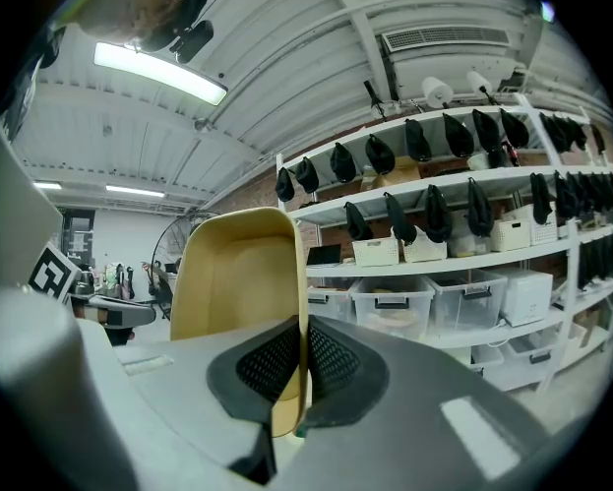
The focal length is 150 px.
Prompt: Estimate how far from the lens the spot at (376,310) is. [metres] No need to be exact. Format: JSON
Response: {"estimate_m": 0.71}

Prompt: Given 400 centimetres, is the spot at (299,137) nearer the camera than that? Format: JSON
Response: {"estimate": true}

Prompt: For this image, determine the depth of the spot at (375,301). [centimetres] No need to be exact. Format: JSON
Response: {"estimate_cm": 69}

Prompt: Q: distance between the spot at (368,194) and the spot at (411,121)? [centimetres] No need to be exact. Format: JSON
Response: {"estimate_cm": 48}

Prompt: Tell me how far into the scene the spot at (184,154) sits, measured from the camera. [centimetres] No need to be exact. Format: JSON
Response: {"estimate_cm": 183}

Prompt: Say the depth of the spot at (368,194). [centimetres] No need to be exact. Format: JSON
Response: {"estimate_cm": 76}

